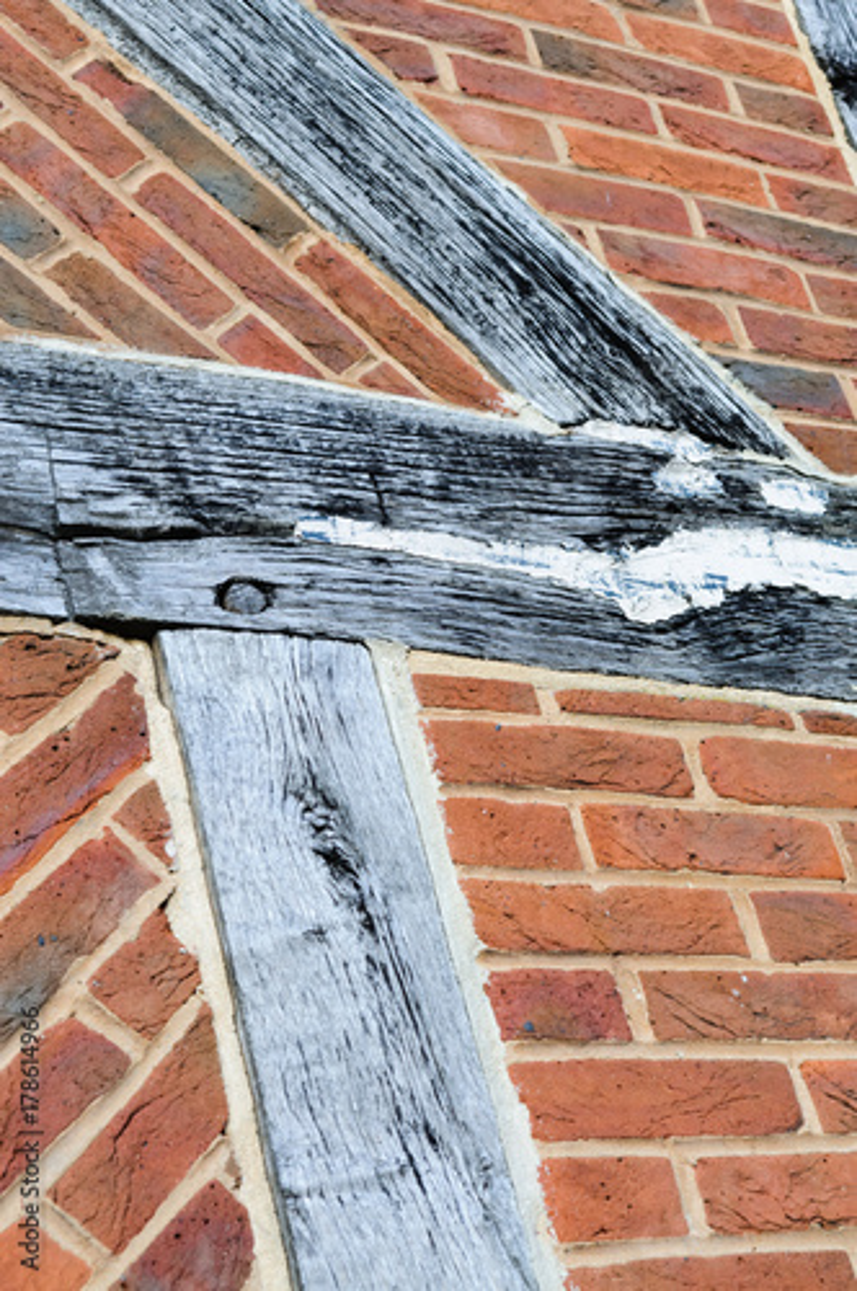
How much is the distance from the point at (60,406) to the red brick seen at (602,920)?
0.60 m
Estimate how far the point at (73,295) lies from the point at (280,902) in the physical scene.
0.56 m
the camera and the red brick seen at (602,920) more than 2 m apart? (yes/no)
no
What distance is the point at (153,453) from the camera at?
1.53 m
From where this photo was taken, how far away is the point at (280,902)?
1.39 m
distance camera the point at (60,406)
1.51 m
